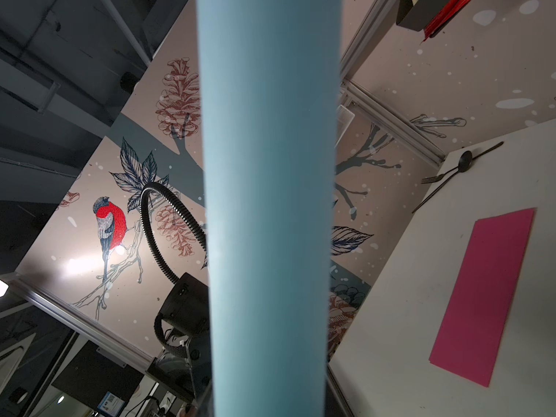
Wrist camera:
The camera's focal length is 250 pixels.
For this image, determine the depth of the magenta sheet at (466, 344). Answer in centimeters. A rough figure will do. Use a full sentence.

The z-distance from the camera to the magenta sheet at (466, 344) is 41 centimeters.

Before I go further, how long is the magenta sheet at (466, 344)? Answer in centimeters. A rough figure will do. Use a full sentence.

Along its longest axis, the magenta sheet at (466, 344) measures 30 centimeters.

